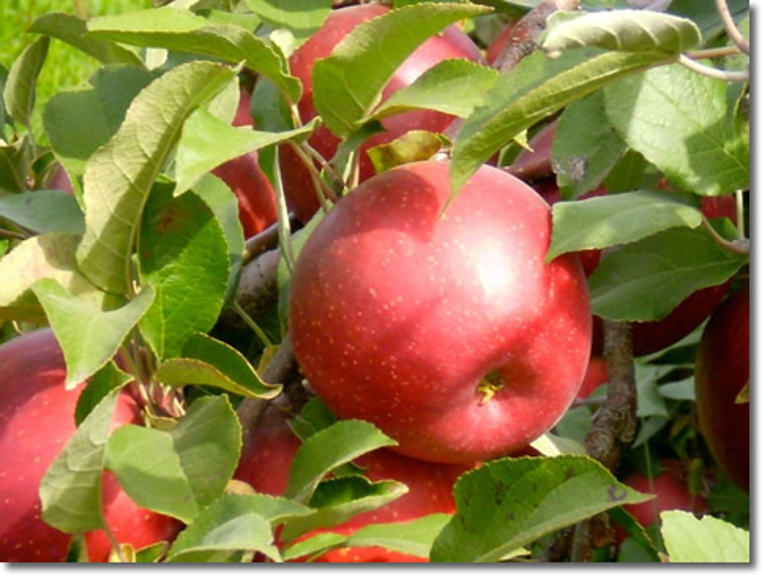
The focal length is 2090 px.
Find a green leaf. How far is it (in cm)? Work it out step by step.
Location: (138, 168)
Edges: (85, 274), (191, 62)
Size in the image = √((191 - 85)² + (274 - 62)²) = 237 px
Physical size ≈ 6.2 cm
Distance = focal length × physical size / size in the image = 2090 × 6.2 / 237 = 54.7 cm
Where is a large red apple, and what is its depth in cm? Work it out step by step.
Location: (442, 313)
Edges: (325, 218), (562, 411)
Size in the image = √((562 - 325)² + (411 - 218)²) = 306 px
Physical size ≈ 7.9 cm
Distance = focal length × physical size / size in the image = 2090 × 7.9 / 306 = 54.0 cm
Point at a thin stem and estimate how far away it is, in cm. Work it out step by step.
Location: (713, 71)
Edges: (677, 60), (748, 79)
Size in the image = √((748 - 677)² + (79 - 60)²) = 73 px
Physical size ≈ 1.9 cm
Distance = focal length × physical size / size in the image = 2090 × 1.9 / 73 = 54.4 cm
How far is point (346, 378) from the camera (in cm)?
54.4
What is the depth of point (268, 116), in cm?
64.2
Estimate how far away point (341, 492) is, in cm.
53.6
